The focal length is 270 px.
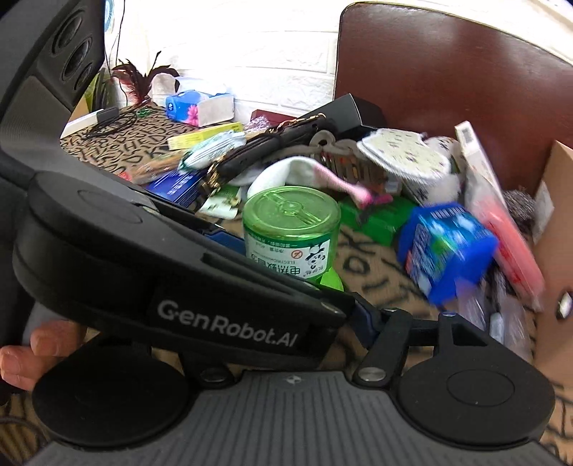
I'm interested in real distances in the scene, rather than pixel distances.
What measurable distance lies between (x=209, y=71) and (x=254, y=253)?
0.596m

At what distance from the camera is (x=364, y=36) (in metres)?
0.313

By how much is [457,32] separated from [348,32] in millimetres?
167

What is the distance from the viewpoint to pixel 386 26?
11.21 inches

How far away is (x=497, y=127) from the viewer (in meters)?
0.265

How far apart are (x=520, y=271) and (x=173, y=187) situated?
346 mm

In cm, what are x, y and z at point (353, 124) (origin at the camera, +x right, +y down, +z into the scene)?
(7.1, -13.0, 29.9)

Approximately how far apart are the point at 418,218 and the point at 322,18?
0.385 metres

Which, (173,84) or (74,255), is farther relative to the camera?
(173,84)

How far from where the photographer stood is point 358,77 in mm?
357

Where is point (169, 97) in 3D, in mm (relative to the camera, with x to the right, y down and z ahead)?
(-286, -311, 510)

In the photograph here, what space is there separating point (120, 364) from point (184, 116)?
0.569 metres

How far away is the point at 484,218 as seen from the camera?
170 millimetres

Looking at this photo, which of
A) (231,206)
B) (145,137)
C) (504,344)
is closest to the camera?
(504,344)

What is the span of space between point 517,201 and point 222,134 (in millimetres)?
358

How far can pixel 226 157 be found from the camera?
235 millimetres

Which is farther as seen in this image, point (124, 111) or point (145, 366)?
point (124, 111)

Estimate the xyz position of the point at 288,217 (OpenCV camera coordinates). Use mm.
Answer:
(-2, -7, 111)

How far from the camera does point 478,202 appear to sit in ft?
0.621

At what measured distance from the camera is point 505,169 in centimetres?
28.2

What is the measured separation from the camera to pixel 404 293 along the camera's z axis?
186 millimetres

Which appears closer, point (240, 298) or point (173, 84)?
point (240, 298)

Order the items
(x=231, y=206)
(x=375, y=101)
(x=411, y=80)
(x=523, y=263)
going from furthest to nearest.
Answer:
(x=375, y=101) → (x=411, y=80) → (x=231, y=206) → (x=523, y=263)
